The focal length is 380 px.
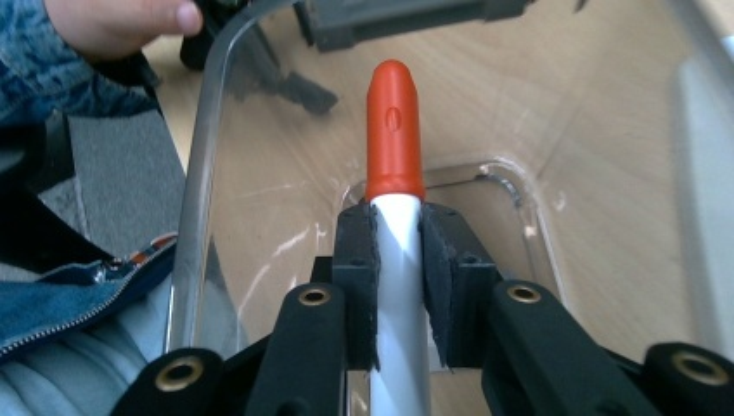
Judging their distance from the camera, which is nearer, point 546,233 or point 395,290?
point 395,290

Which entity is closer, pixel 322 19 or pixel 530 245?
pixel 322 19

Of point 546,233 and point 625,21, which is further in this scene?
point 546,233

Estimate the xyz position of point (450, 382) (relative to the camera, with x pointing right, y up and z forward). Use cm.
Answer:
(4.5, -9.2, 19.8)

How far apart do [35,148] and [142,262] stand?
12.1cm

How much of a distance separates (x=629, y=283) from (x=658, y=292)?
14 millimetres

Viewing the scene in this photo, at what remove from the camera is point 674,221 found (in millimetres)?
211

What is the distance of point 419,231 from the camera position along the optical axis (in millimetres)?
104

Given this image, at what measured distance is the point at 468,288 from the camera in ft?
0.24

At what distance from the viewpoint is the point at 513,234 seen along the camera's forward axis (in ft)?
0.73

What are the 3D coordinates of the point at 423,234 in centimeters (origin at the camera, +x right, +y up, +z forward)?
(1.5, -0.7, 9.9)

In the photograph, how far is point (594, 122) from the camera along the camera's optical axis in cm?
24.1

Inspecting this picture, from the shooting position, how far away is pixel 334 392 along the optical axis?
5.0 cm

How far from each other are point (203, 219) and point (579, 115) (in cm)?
23.8

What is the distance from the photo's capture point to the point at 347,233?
88mm

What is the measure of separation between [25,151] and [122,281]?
0.12 m

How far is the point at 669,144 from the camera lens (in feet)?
0.75

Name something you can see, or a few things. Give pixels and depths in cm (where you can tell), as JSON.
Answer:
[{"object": "clear container", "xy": [203, 174]}, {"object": "orange-capped marker", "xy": [395, 130], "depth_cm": 11.5}]
